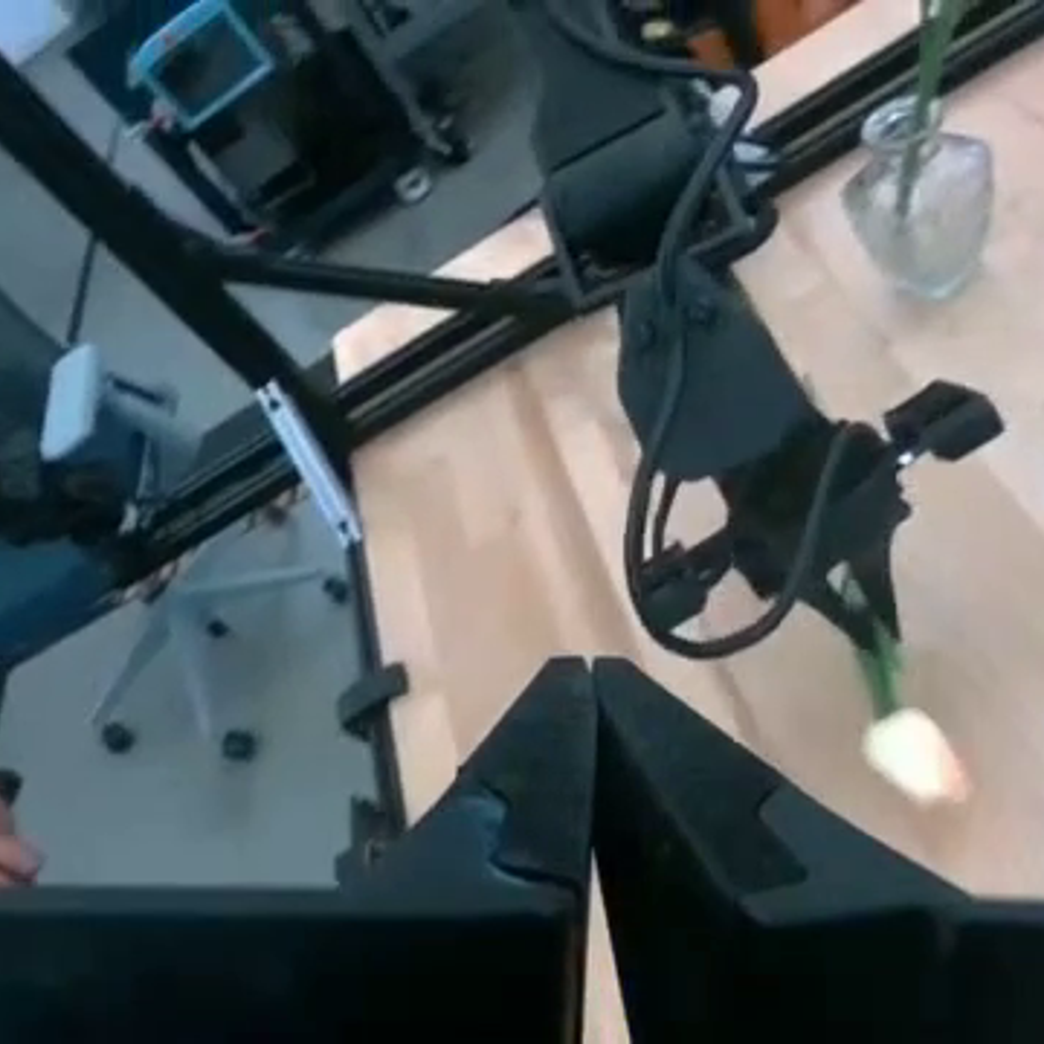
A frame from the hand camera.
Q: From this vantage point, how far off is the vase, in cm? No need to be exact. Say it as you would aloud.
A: fifty-eight centimetres
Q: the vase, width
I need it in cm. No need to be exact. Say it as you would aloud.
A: nine centimetres
